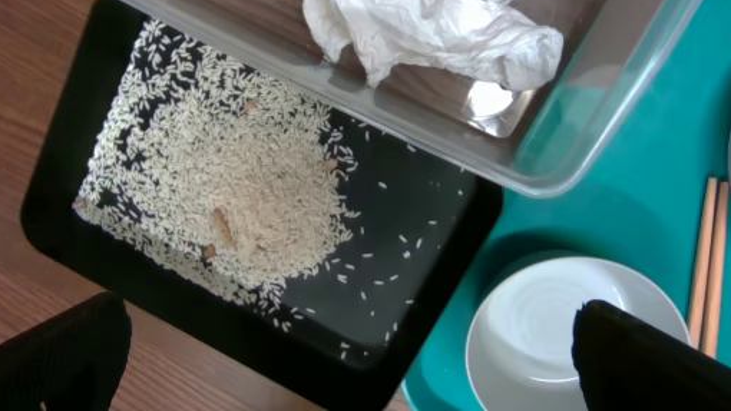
Q1. Follow the gripper's pointing line: does it get within 3 cm of the white tissue located at <427, 17>? Write 1 for yes and 0 for no.
A1. 0

Q2. In camera terms, does the TCP go up or down to point at the black tray located at <354, 383>?
A2. down

Q3. At what distance from the camera does the white tissue located at <427, 17> appear? A rough figure will do.
A3. 24 cm

